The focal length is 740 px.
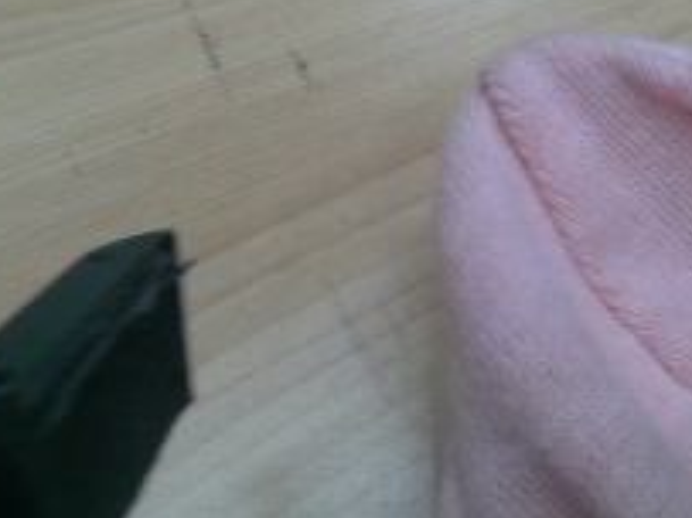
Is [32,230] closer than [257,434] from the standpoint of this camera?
No

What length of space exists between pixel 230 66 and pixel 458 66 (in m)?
0.062

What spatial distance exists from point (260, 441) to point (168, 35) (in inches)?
4.59

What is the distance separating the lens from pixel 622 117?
0.514ft

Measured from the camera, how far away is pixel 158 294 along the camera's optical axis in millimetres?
87

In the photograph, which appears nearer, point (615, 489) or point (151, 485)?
point (615, 489)

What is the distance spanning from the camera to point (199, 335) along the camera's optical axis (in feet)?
0.541

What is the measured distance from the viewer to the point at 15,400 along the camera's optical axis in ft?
0.208

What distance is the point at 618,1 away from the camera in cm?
21.0

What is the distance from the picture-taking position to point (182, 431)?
0.510ft

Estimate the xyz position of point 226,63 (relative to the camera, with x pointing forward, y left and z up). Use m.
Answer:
(0.201, 0.032, 0.053)

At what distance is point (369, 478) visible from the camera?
0.490 ft

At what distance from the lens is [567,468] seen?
0.335 ft

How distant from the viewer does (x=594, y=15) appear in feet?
0.680

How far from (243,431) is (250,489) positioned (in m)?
0.012

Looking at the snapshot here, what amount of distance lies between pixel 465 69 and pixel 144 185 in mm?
89

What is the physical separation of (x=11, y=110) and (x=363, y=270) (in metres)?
0.102

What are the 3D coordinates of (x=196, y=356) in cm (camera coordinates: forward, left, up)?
(16.3, 3.2, -2.1)

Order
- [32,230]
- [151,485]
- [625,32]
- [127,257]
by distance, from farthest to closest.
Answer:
[625,32] > [32,230] > [151,485] > [127,257]

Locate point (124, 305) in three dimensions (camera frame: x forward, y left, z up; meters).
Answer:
(0.081, 0.023, -0.005)

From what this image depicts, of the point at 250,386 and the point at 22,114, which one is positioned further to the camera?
the point at 22,114

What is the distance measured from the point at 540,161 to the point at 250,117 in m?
0.077

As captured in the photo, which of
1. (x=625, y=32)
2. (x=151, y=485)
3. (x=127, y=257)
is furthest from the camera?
(x=625, y=32)
